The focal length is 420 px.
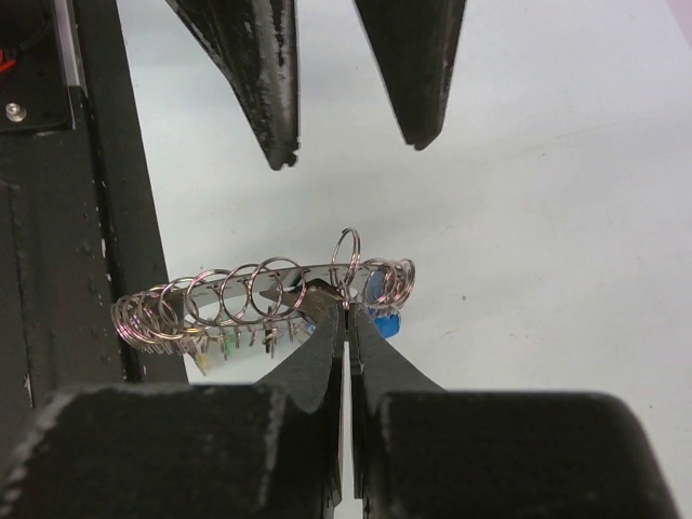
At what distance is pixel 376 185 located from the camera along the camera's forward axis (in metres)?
0.410

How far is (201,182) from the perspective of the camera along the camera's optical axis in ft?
1.218

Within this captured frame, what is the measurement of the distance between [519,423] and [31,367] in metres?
0.371

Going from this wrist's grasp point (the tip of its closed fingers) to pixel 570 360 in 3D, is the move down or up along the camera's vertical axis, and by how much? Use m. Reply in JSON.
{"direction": "down", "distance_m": 0.079}

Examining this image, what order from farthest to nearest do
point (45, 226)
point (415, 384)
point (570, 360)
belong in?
1. point (570, 360)
2. point (45, 226)
3. point (415, 384)

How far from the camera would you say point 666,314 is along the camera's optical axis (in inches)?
17.52

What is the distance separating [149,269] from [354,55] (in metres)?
0.296

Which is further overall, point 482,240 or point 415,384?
point 482,240

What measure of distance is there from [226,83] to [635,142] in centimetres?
46.9

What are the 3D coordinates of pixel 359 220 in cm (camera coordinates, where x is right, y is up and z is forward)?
(0.8, 3.9, 39.6)

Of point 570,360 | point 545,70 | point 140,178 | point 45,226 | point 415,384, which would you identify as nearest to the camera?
point 415,384

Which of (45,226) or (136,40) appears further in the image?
(136,40)

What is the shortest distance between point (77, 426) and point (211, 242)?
34.3 cm

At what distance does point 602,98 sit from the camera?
0.507 m

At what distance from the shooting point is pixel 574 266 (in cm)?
43.6

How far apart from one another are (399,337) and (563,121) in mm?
324

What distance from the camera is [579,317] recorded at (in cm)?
42.1

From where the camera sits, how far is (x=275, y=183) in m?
0.386

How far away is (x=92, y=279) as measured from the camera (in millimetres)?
328

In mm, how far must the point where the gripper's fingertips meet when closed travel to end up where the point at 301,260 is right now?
229

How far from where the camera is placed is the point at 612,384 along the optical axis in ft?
1.345

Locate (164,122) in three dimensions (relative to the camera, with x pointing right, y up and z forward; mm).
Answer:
(-168, 126, 378)

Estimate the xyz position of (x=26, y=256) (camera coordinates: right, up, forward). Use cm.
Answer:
(-24.9, 0.4, 32.1)

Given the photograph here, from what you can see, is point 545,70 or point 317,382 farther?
point 545,70

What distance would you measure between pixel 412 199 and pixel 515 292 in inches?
5.35

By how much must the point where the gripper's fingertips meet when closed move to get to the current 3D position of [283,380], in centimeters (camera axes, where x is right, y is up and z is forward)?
(-1.2, -0.6, -6.9)

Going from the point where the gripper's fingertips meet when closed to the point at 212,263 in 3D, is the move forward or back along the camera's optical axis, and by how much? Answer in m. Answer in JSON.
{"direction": "forward", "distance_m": 0.206}
